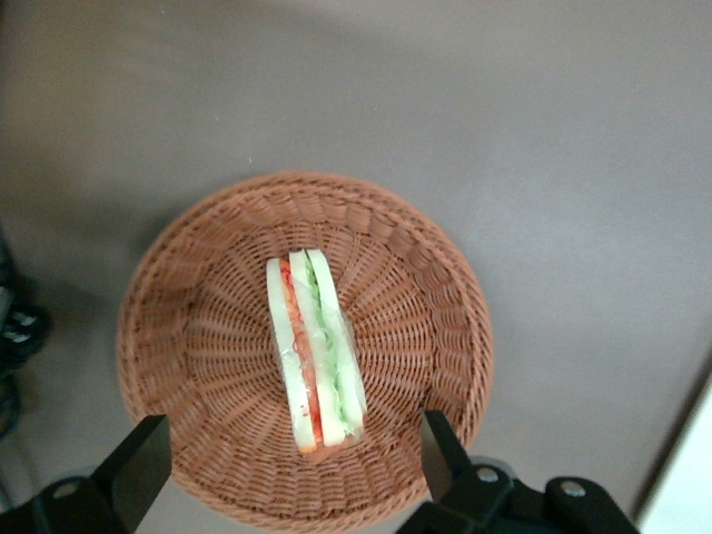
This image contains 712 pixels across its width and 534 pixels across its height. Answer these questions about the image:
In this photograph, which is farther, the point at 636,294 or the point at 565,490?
the point at 636,294

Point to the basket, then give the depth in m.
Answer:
[199, 334], 0.374 m

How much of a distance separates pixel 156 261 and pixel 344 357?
0.527ft

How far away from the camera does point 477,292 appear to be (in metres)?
0.325

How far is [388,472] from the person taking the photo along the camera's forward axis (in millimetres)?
369

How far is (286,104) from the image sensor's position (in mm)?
363

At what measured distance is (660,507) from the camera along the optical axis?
0.405 m

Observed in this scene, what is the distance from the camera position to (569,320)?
388 millimetres

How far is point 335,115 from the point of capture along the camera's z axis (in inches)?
14.33

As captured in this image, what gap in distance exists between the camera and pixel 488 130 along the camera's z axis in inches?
14.40

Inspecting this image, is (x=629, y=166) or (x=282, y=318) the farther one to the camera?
(x=629, y=166)

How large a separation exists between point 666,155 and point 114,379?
1.737ft

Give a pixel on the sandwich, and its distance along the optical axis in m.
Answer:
[316, 352], 0.295 m

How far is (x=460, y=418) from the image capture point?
13.57 inches

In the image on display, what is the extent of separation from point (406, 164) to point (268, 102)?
12.7cm

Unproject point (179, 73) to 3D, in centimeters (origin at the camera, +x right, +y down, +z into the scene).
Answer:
(-15.0, -16.7, 35.9)

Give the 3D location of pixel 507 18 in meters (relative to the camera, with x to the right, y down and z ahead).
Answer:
(0.123, -0.211, 0.355)

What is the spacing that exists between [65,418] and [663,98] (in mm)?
603

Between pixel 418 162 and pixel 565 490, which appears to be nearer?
pixel 565 490
